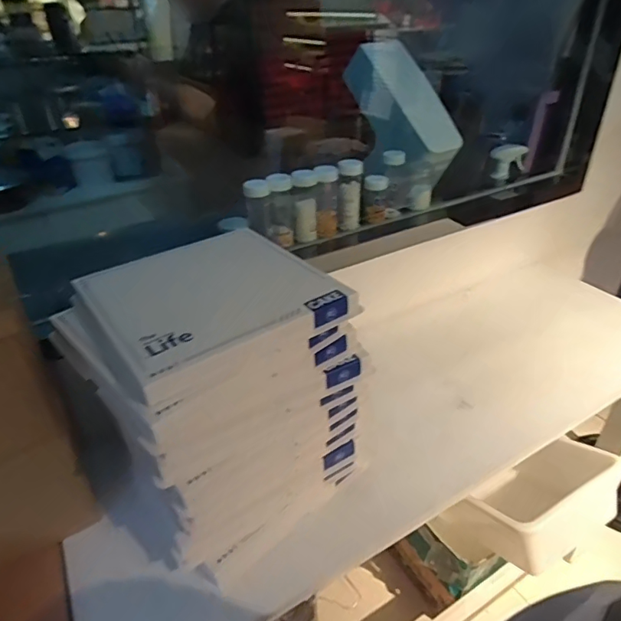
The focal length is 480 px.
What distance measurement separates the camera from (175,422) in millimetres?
497

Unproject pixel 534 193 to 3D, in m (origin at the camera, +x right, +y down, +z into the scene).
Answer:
(0.598, -0.314, 1.274)

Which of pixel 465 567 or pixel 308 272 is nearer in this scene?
pixel 308 272

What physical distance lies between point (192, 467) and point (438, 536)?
2.805ft

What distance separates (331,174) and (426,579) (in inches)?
43.02

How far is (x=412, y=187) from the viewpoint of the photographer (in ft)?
3.299

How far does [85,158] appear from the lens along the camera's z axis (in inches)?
86.40

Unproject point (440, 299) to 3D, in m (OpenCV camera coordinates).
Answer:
(0.323, -0.027, 1.188)

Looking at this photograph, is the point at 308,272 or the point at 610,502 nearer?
the point at 308,272

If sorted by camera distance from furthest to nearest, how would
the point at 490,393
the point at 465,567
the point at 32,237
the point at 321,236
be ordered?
the point at 32,237 > the point at 490,393 > the point at 465,567 > the point at 321,236

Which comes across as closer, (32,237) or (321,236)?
(321,236)

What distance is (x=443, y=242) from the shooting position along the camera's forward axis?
1110 millimetres

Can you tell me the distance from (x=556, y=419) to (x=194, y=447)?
0.978m

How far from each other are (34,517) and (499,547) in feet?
3.287

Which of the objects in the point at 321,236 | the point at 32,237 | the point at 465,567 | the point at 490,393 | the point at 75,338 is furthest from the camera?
the point at 32,237

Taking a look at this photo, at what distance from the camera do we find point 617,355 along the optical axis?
1.086m

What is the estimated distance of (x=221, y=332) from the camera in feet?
2.047

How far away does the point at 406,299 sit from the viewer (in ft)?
3.946

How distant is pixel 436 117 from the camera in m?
1.062

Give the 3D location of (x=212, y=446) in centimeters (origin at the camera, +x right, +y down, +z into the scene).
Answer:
(-11.1, 15.4, 54.2)

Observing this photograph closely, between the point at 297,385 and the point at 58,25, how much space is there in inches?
83.63

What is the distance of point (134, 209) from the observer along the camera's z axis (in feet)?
7.064

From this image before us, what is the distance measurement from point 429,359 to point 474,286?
0.222 m
